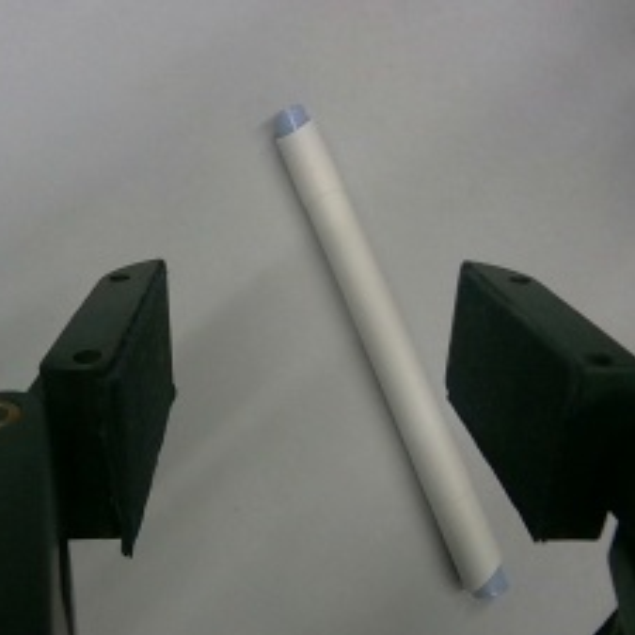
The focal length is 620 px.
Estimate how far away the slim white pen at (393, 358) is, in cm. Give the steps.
Real size ≈ 15.0 cm
Edges: (288, 107), (494, 596)
Apparent size = √((494 - 288)² + (596 - 107)²) = 531 px
Distance = focal length · real size / apparent size = 620 · 15.0 / 531 = 17.5 cm
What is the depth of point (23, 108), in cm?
17.7
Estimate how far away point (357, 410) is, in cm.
17.7
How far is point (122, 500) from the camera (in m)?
0.080
